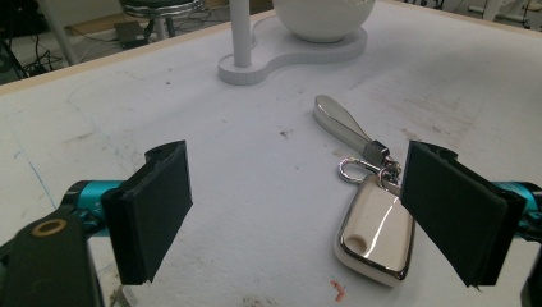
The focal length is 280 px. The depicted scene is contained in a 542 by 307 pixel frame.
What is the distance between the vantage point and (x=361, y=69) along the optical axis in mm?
350

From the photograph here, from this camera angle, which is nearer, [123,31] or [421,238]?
[421,238]

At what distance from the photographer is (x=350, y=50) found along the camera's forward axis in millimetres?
364

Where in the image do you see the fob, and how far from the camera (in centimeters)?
[373,233], 16.4 centimeters

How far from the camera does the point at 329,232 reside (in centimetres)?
18.0

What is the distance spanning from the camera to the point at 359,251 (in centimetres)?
15.6

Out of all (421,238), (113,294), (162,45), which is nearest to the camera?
(113,294)

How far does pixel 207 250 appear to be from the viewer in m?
0.169

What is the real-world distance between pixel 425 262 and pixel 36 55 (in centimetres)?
235.1

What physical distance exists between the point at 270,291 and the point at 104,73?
1.039 feet

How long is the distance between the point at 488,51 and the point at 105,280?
20.87 inches

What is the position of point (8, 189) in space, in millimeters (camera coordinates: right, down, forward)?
(-190, 26, 199)

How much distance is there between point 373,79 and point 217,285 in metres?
0.283

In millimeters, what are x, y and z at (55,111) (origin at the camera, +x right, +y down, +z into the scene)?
(-212, -41, 271)

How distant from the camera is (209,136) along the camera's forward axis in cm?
24.7

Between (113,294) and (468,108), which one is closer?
(113,294)

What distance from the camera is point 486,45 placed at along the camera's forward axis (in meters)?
0.423

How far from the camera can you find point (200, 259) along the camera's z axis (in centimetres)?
16.5
